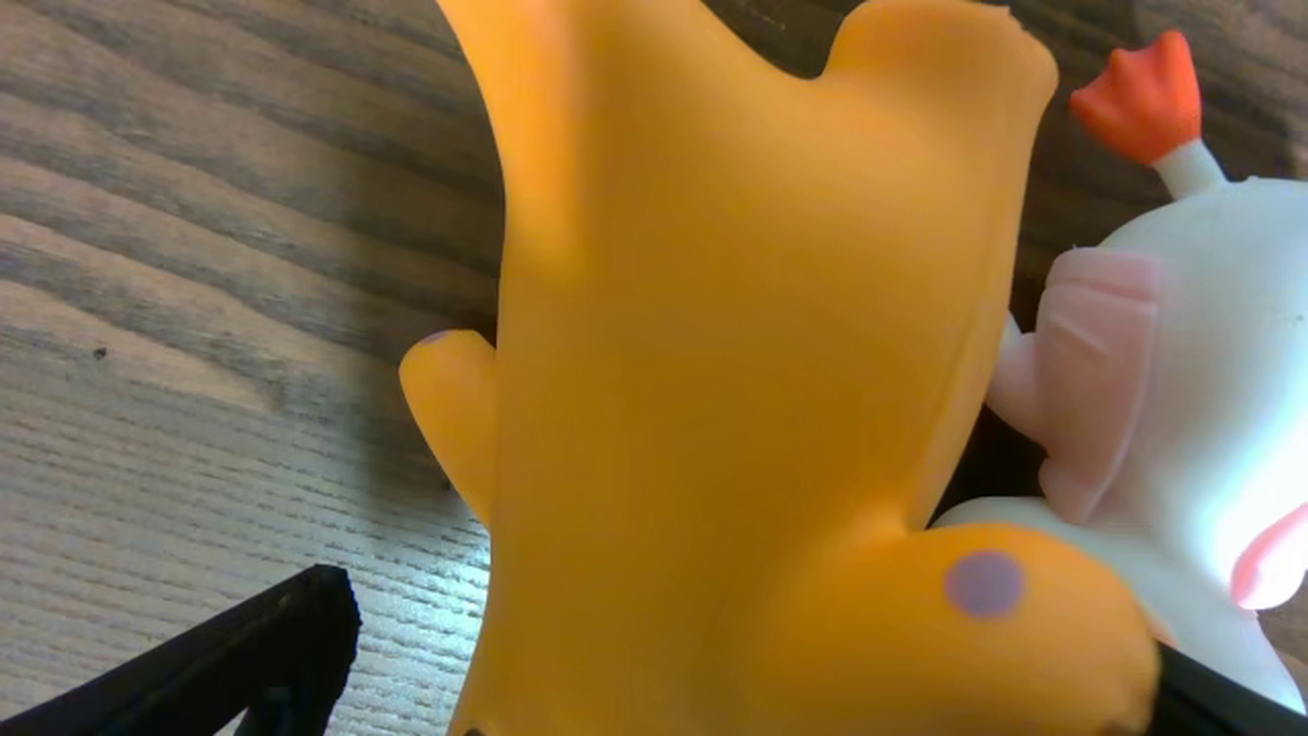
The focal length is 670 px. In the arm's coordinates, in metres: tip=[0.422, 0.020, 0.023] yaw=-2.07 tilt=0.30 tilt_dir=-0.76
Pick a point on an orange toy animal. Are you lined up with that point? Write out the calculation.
Orange toy animal: at (697, 438)
Going straight down, the gripper lands at: (652, 604)
Error right in the picture ≈ 0.004 m
Error up in the picture ≈ 0.030 m
Picture right, in the arm's axes = (cos(yaw), sin(yaw)) = (cos(-2.07), sin(-2.07)) = (-0.479, -0.878)
Picture up, in the arm's axes = (-sin(yaw), cos(yaw)) = (0.878, -0.479)
Move = error right × picture right + error up × picture up = 0.004 × (-0.479, -0.878) + 0.030 × (0.878, -0.479) = (0.024, -0.018) m
Target = tip + move = (0.422, 0.020) + (0.024, -0.018) = (0.446, 0.002) m
Distance to move = √(0.024² + (-0.018)²) = 0.030 m
Lined up (within 0.02 m)? 0.030 ≥ 0.02, so no
